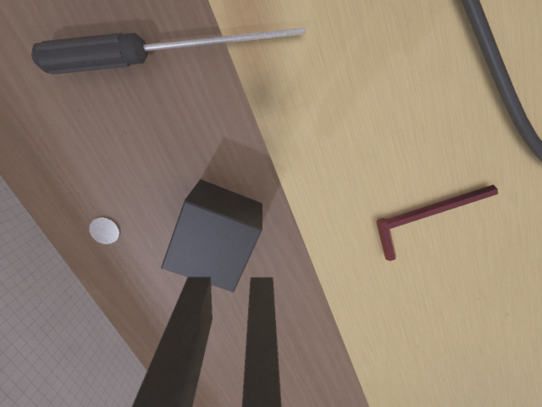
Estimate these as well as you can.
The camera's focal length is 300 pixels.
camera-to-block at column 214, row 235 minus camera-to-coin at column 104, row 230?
-41mm.
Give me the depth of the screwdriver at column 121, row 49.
146mm.
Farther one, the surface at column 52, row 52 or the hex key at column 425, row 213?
The hex key at column 425, row 213.
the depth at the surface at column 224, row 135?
179mm.
